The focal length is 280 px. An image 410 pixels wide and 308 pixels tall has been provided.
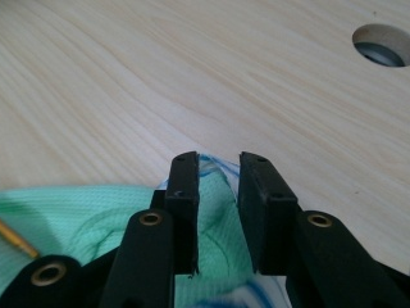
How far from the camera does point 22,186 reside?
6.20 inches

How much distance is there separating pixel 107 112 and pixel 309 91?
0.139 metres

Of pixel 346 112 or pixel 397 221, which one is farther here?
pixel 346 112

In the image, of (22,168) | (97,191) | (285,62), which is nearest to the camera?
(97,191)

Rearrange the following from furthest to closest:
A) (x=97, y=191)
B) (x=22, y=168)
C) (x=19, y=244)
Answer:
(x=22, y=168) → (x=97, y=191) → (x=19, y=244)

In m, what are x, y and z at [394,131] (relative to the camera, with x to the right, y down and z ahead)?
(0.119, -0.014, 0.181)

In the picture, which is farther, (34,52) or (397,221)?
(34,52)

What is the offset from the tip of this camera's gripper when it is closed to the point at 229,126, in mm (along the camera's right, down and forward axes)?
(13, -24, 67)

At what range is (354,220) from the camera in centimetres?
15.3

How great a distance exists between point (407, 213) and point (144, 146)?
0.153 meters

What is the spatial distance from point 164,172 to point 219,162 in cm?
3.3

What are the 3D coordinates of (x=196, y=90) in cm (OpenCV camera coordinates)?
(-0.6, -4.4, 19.4)

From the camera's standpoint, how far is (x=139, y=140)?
174 millimetres

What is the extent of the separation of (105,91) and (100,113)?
1.9cm

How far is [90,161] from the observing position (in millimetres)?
166

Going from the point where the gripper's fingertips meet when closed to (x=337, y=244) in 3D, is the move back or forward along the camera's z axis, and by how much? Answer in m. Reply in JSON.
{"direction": "back", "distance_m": 0.051}

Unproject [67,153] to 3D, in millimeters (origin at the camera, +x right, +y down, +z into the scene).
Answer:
(-86, 0, 169)

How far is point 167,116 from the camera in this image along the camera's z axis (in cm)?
18.3

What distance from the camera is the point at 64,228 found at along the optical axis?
0.126 metres

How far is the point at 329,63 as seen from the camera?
20.8cm

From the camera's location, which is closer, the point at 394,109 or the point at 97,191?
the point at 97,191

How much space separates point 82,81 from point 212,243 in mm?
148

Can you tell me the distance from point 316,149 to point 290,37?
0.330ft

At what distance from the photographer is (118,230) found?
0.418 ft

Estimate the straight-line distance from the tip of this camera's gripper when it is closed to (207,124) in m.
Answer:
0.072

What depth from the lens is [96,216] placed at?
127mm

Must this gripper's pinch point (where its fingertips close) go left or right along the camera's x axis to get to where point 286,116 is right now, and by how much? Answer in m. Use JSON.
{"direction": "right", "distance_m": 0.050}
